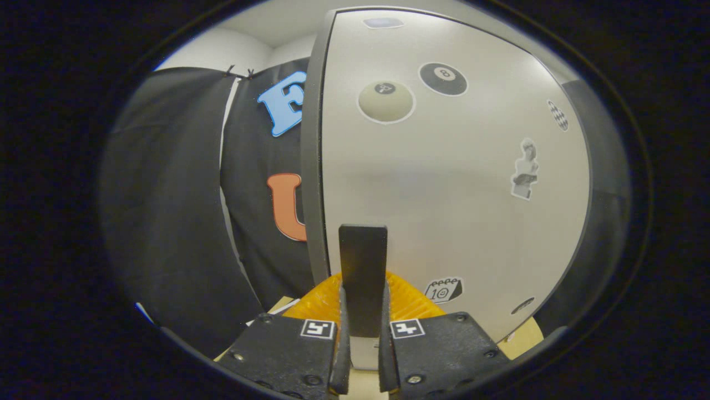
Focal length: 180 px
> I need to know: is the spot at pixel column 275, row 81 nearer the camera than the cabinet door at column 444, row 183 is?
no
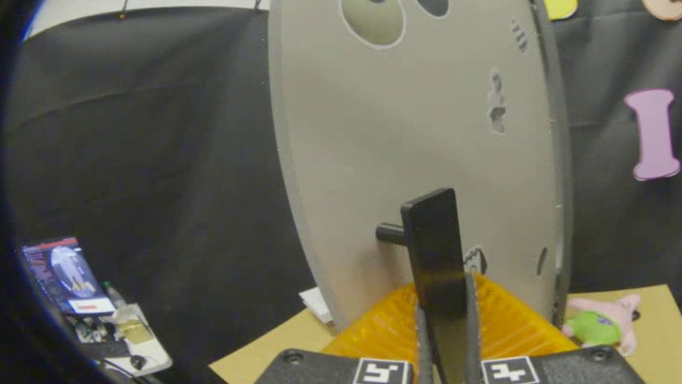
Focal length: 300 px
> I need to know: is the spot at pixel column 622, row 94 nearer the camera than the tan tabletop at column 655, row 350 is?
no
